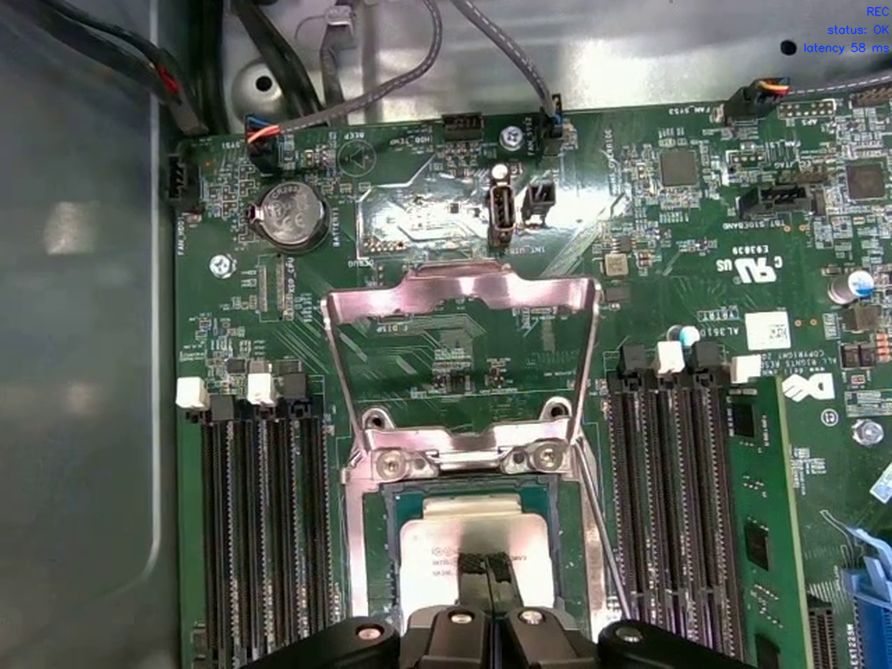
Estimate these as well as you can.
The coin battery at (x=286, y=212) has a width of 2cm.
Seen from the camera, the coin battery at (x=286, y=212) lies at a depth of 17cm.
